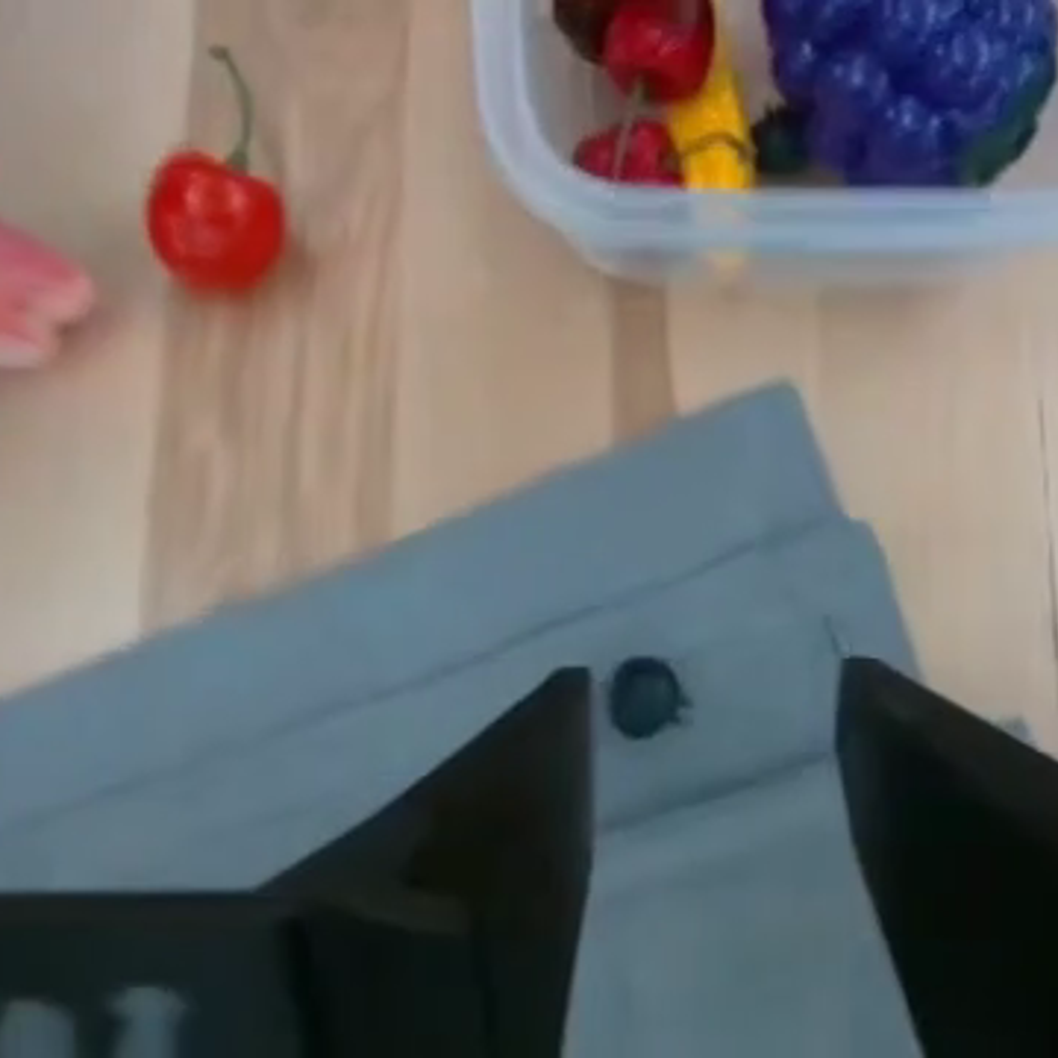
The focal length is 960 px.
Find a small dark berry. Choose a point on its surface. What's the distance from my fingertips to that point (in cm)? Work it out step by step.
Where the fingertips would meet: at (712, 705), depth ~ 11.0 cm
Small dark berry: at (650, 697), depth ~ 17.9 cm
Ahead = object depth - fingertip depth = 17.9 - 11.0 = 6.9 cm
Right of the fingertips ~ -0.5 cm
Down from the fingertips ~ 1.1 cm
Total distance = sqrt(ahead**2 + right**2 + down**2) = sqrt(6.9**2 + (-0.5)**2 + 1.1**2) = 7.0 cm
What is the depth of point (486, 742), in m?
0.08
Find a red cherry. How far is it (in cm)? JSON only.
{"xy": [216, 218], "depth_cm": 17.8}
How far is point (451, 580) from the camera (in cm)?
18.4
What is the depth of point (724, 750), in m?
0.18
